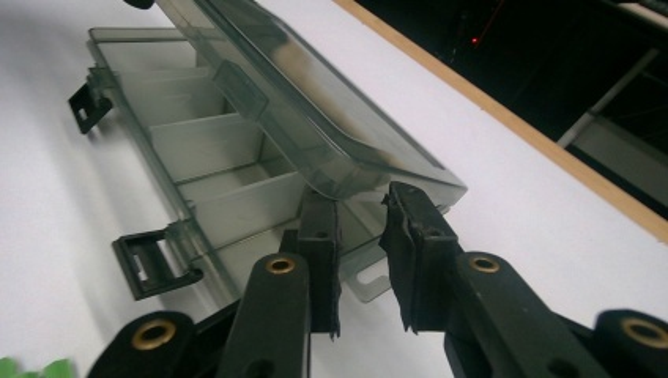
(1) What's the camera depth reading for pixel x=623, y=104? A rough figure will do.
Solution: approximately 1329 millimetres
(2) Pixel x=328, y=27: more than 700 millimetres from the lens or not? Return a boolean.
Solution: false
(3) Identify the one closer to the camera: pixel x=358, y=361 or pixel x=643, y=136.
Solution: pixel x=358, y=361
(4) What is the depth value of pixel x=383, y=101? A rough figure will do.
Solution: approximately 329 millimetres
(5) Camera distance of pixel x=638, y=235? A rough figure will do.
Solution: approximately 302 millimetres
